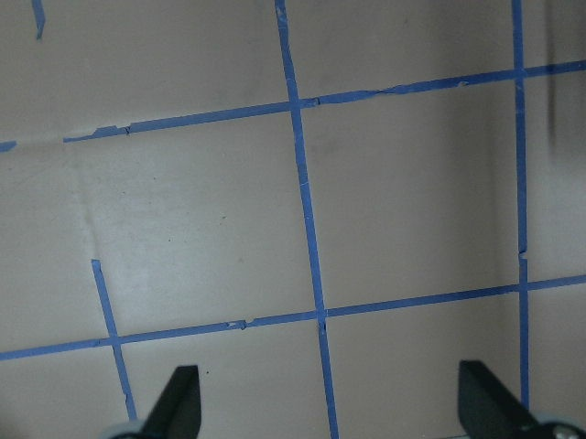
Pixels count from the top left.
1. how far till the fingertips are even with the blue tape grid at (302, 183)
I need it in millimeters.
317 millimeters ahead.
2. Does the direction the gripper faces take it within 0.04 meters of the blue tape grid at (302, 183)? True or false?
false
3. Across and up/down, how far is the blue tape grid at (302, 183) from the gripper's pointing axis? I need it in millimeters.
Move 4 millimeters left and 63 millimeters up.
